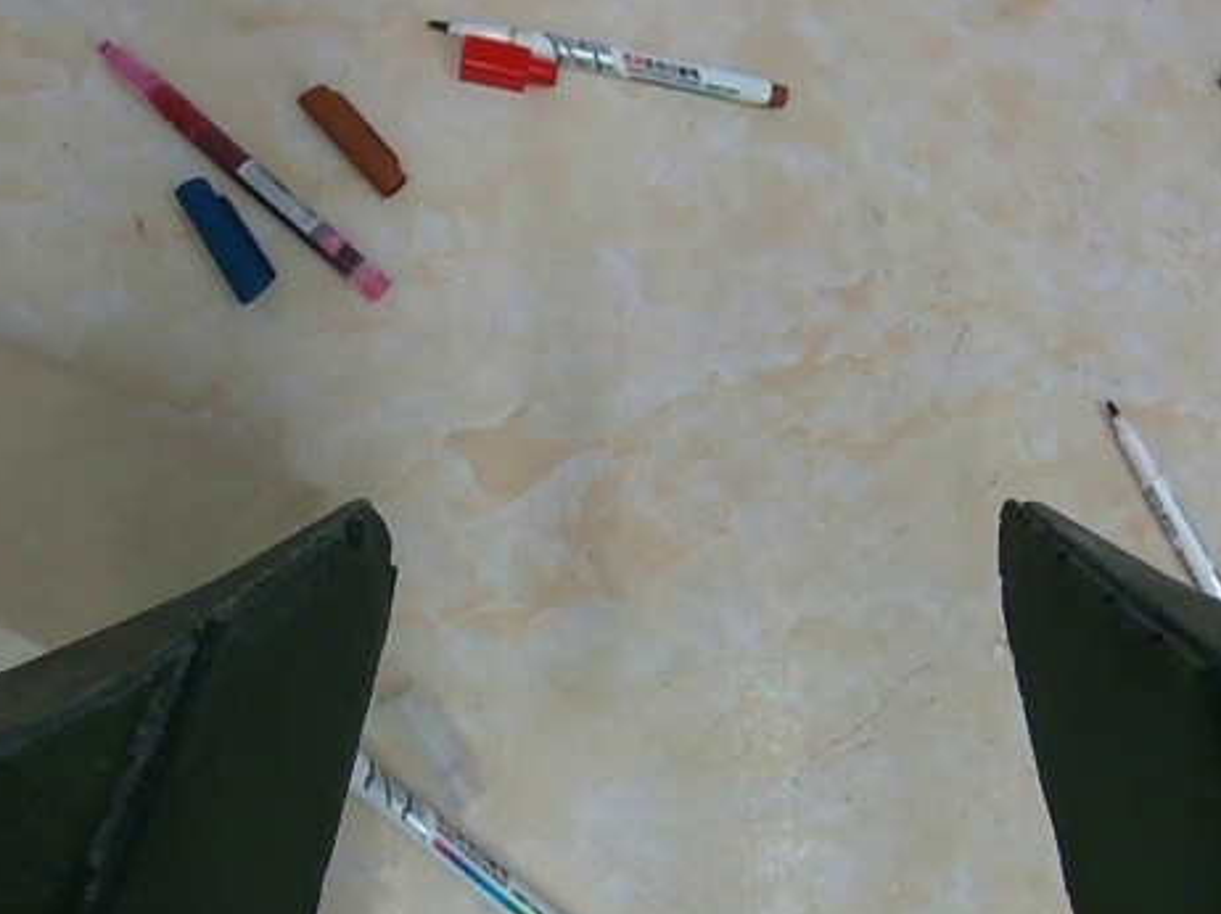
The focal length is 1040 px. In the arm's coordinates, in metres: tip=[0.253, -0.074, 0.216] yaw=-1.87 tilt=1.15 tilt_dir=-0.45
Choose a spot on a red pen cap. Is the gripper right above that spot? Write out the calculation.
Red pen cap: pixel (498, 64)
Where the gripper would land: (511, 608)
Offset right in the image: about -0.016 m
Offset up in the image: about 0.184 m
Image right, in the arm's axes = (cos(yaw), sin(yaw)) = (cos(-1.87), sin(-1.87)) = (-0.295, -0.956)
Image up, in the arm's axes = (-sin(yaw), cos(yaw)) = (0.956, -0.295)
Move = offset right * image right + offset up * image up = -0.016 * (-0.295, -0.956) + 0.184 * (0.956, -0.295) = (0.181, -0.039) m
New position = tip + move = (0.253, -0.074) + (0.181, -0.039) = (0.434, -0.113) m
Length of the move = sqrt(0.181^2 + (-0.039)^2) = 0.185 m
Lined up (within 0.02 m)? 0.185 >= 0.02, so no
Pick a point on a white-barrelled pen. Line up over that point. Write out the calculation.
White-barrelled pen: pixel (1143, 463)
Where the gripper would land: (511, 608)
Offset right in the image: about 0.258 m
Offset up in the image: about 0.063 m
Image right, in the arm's axes = (cos(yaw), sin(yaw)) = (cos(-1.87), sin(-1.87)) = (-0.295, -0.956)
Image up, in the arm's axes = (-sin(yaw), cos(yaw)) = (0.956, -0.295)
Move = offset right * image right + offset up * image up = 0.258 * (-0.295, -0.956) + 0.063 * (0.956, -0.295) = (-0.016, -0.265) m
New position = tip + move = (0.253, -0.074) + (-0.016, -0.265) = (0.237, -0.339) m
Length of the move = sqrt((-0.016)^2 + (-0.265)^2) = 0.265 m
Lined up already (within 0.02 m)? 0.265 >= 0.02, so no
